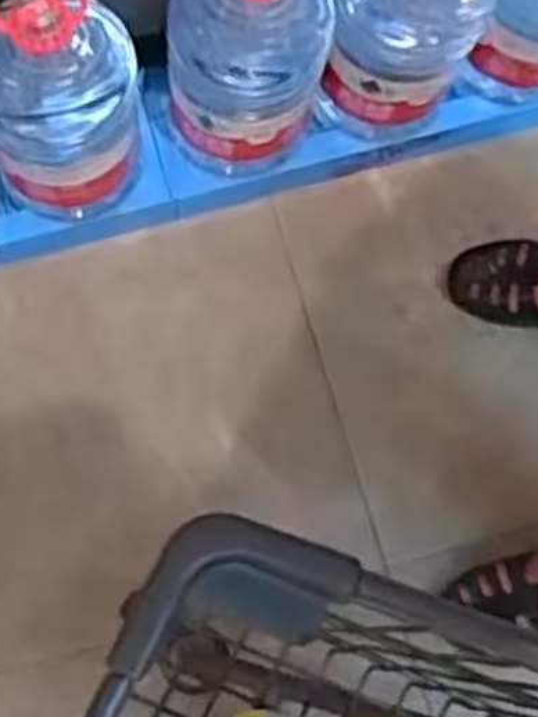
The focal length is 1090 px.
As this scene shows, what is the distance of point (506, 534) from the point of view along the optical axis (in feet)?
3.683

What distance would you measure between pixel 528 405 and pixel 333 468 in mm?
228

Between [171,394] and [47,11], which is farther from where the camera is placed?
[171,394]

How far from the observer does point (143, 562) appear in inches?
42.73

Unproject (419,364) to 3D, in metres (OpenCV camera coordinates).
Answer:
(0.157, 0.006, 1.162)

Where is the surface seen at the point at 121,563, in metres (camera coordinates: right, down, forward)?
(-0.149, 0.206, 1.085)

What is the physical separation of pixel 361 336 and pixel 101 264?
289 millimetres

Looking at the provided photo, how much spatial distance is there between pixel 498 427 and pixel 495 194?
26.5 centimetres

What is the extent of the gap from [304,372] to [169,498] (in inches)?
7.60

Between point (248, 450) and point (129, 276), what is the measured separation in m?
0.228

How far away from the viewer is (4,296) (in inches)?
44.85

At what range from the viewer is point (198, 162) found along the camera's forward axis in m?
1.147

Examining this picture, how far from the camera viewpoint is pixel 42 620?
42.31 inches

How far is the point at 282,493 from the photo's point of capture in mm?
1098

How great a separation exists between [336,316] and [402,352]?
0.080m

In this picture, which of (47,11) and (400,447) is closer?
(47,11)

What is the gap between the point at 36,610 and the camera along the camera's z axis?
1075 mm

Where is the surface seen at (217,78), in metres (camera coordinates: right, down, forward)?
(-0.050, -0.268, 1.036)

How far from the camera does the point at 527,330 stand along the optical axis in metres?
1.189

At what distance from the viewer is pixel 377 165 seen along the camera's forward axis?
1.206 m
